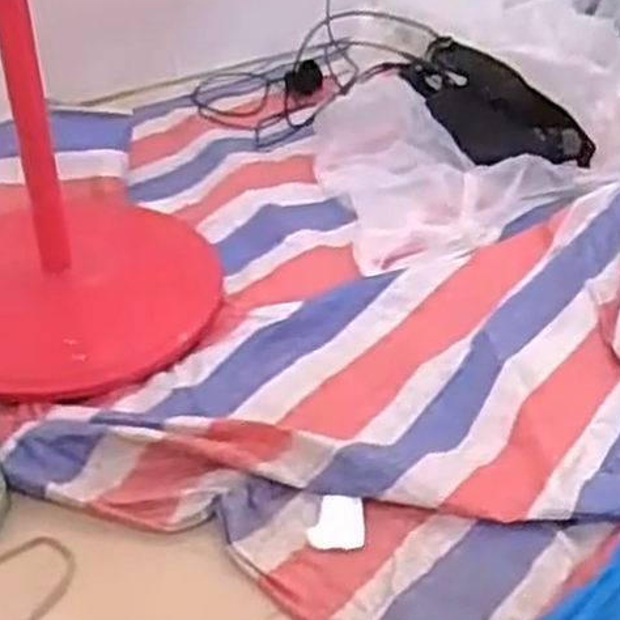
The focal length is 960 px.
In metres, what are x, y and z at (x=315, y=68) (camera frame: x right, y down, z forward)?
(0.013, -0.440, 1.778)

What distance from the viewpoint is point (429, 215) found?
1376 millimetres

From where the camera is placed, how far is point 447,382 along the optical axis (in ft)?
3.736

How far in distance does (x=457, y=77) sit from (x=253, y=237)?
1.536ft

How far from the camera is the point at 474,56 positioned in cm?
159.5

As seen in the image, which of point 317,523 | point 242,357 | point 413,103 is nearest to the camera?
point 317,523

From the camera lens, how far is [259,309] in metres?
1.245

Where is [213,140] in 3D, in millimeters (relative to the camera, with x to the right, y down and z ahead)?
(-160, -287, 1671)

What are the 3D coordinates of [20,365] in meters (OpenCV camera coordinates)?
(-0.366, 0.072, 1.281)

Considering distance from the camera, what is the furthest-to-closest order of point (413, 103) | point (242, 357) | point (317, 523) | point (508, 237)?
point (413, 103) > point (508, 237) > point (242, 357) > point (317, 523)

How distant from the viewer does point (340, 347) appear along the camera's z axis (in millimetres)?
1199

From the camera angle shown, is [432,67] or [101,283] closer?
[101,283]

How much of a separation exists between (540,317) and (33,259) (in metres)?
0.673

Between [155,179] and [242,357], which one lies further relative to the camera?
[155,179]

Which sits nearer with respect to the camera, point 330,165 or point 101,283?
point 101,283

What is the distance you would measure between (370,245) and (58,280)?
41.3 centimetres

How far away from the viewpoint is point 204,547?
0.968 metres

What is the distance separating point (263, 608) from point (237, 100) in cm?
112.7

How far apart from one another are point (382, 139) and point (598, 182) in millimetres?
357

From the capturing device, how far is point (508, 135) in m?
1.570

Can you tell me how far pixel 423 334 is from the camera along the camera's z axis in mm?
1218

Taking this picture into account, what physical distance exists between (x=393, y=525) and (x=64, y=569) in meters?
0.323

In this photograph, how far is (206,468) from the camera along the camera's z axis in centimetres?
103.0
